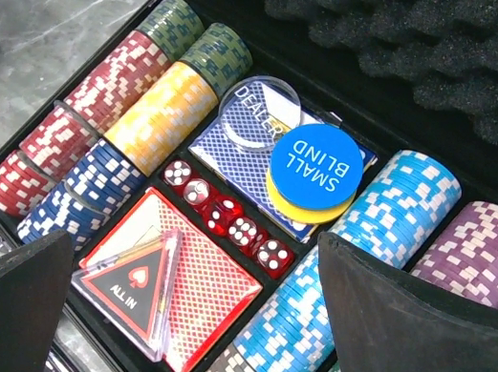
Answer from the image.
What is the Euclidean distance from the gripper fingertips to the blue SMALL BLIND disc at column 315, row 164, in cm? 10.6
Where is the poker chip at column 487, row 250 left-right relative to the gripper fingers, and how far, in cm? 13.3 right
Find the left/right offset of the red-backed card deck at column 217, row 288 relative to the tips of the gripper. Measure in cm. 1.0 right
Would the gripper still be short of the poker chip at column 487, row 250 after advancing 3 cm in the direction it points? Return a boolean. False
tcp to the red-backed card deck at column 217, row 288 along the approach axis, how far
Measure in cm. 2.3
